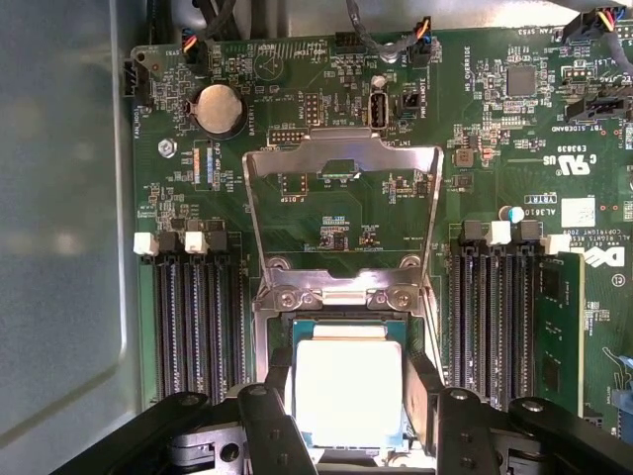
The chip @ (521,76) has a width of 1.1 cm.
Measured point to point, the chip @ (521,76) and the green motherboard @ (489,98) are 1.5 cm apart.
